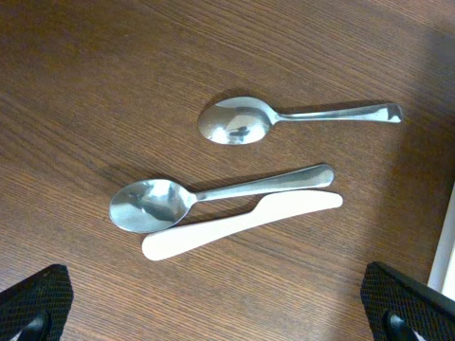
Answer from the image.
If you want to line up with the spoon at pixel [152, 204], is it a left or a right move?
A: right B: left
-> B
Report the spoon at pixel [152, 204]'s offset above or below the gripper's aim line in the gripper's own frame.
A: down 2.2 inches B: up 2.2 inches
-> A
